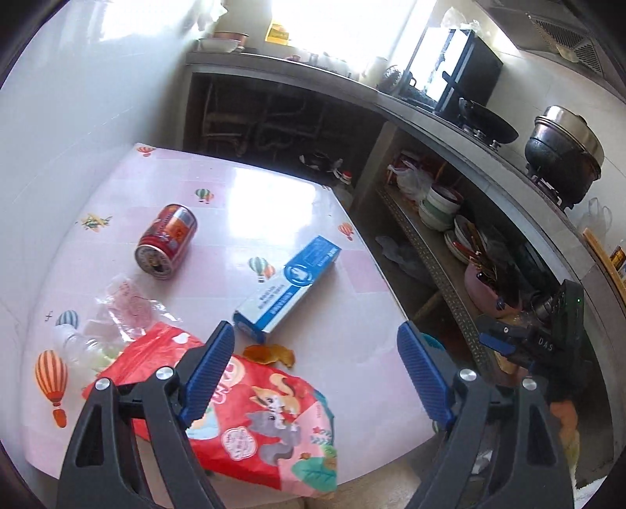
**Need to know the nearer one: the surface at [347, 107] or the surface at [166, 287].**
The surface at [166, 287].

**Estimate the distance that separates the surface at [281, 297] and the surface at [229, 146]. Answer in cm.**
~153 centimetres.

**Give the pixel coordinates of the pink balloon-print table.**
[352, 243]

